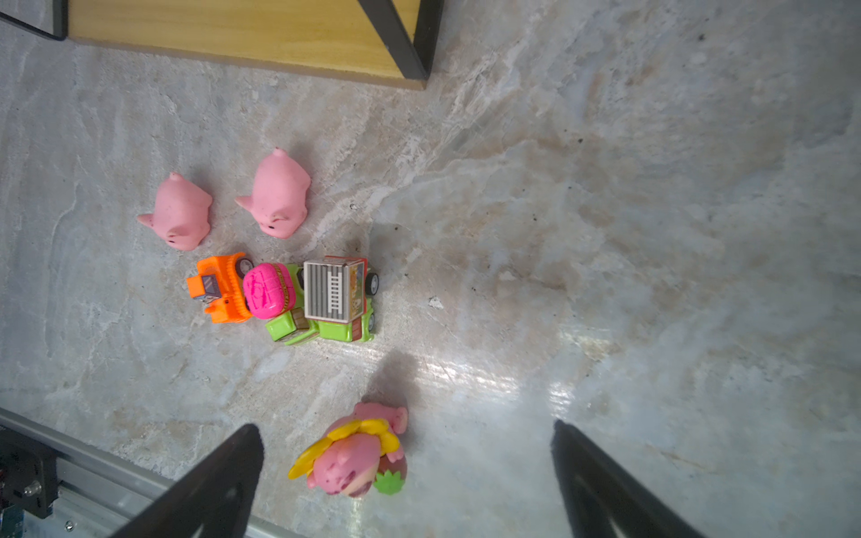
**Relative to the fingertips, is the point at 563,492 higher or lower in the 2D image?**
Lower.

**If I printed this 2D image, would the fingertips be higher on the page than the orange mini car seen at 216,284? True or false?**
False.

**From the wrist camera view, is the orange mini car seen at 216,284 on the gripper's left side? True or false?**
True.

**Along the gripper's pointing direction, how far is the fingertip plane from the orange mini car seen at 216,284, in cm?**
10.7

